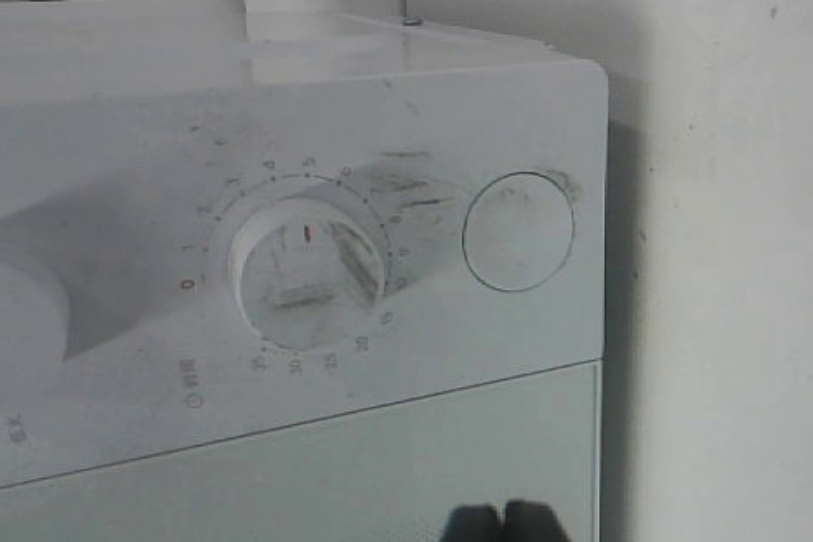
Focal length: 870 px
width (the white dial near 306,264)	3.8 centimetres
depth of the round button near 518,237	25.2 centimetres
the white dial near 306,264 depth	21.3 centimetres
